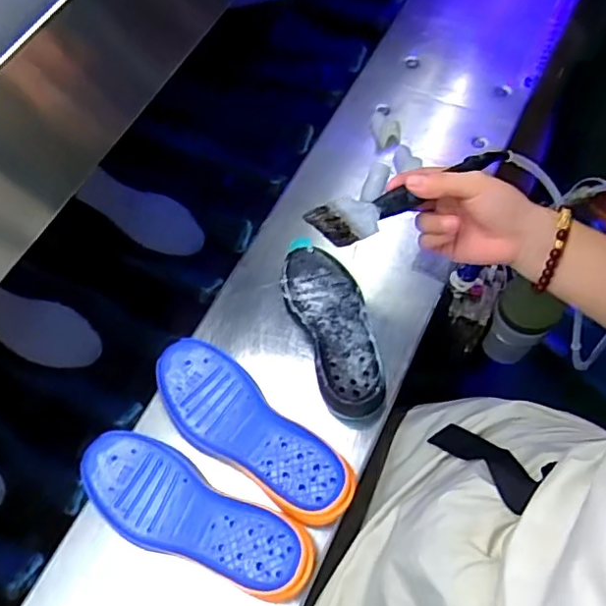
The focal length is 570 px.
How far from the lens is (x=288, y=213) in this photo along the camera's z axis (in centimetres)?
71.5

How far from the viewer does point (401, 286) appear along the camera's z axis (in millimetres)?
685

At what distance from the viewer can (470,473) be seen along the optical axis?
1.553 feet

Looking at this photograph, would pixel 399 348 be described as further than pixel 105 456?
Yes

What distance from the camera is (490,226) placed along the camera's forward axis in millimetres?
438

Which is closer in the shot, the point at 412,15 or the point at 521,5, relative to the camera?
the point at 412,15

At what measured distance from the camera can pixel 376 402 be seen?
1.894 feet

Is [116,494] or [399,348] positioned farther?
[399,348]

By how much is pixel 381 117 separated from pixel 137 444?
0.55m

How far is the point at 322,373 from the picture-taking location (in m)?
0.60

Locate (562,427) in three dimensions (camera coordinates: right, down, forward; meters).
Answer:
(0.242, 0.116, 0.531)

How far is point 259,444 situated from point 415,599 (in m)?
0.20

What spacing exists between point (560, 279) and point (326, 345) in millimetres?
254

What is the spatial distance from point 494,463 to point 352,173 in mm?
447

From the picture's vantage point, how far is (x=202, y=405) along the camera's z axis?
23.24 inches

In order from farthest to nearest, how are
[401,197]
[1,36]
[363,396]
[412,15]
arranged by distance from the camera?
[412,15]
[363,396]
[401,197]
[1,36]

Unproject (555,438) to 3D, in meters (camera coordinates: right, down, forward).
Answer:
(0.227, 0.122, 0.512)

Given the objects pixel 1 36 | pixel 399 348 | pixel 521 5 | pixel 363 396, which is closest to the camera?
pixel 1 36

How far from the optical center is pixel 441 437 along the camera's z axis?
0.59 metres

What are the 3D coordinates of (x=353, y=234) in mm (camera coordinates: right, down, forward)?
(37, -51, 421)

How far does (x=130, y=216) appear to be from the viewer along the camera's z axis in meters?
0.74

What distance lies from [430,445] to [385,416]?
2.16 inches

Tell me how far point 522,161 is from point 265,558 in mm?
418
